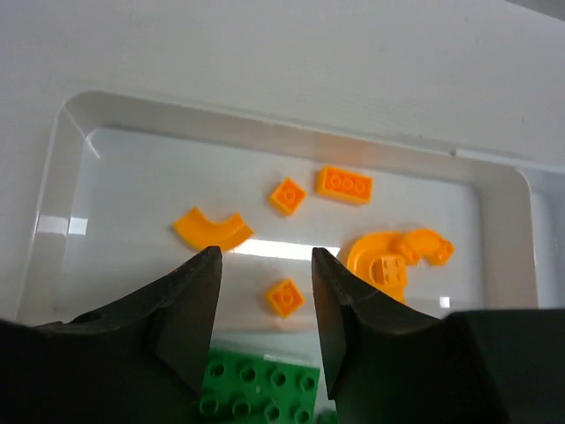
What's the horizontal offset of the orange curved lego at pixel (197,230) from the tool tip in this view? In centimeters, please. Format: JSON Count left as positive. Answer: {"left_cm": 4.0}
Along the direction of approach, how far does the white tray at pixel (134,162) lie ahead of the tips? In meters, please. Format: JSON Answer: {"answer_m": 0.056}
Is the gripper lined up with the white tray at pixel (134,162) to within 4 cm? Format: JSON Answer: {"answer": false}
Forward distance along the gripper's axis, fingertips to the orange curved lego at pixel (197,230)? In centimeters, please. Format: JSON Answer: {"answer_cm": 2.7}
